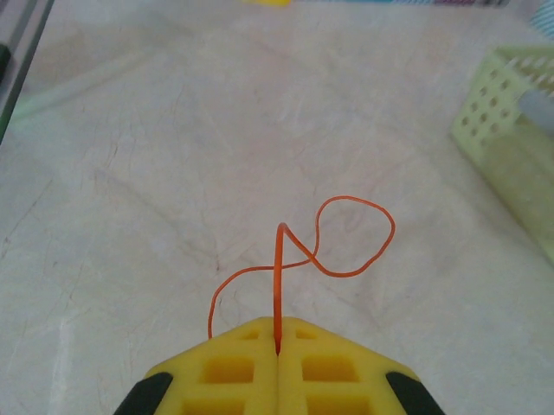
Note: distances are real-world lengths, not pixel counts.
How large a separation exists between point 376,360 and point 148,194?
21.3 centimetres

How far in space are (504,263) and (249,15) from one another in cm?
41.0

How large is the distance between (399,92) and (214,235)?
26.9 centimetres

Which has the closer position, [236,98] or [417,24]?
[236,98]

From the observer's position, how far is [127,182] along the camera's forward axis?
250mm

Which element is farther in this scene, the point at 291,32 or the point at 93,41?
the point at 291,32

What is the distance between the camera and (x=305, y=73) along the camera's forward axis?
1.227 feet

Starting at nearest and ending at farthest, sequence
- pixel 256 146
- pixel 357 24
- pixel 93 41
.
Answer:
pixel 256 146 → pixel 93 41 → pixel 357 24

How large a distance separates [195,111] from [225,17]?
0.204 metres

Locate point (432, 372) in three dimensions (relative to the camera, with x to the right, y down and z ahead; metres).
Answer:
(0.090, 0.092, 0.190)

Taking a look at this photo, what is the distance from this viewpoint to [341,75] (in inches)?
14.94

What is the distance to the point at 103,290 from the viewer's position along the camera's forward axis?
0.650ft

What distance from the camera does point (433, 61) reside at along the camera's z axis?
1.398 feet

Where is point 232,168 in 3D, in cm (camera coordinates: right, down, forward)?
(-3.2, -3.2, 27.2)

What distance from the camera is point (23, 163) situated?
25.0 centimetres

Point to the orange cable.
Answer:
(277, 277)

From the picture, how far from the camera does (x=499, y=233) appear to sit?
0.260 m

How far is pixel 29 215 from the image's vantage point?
22.3 centimetres
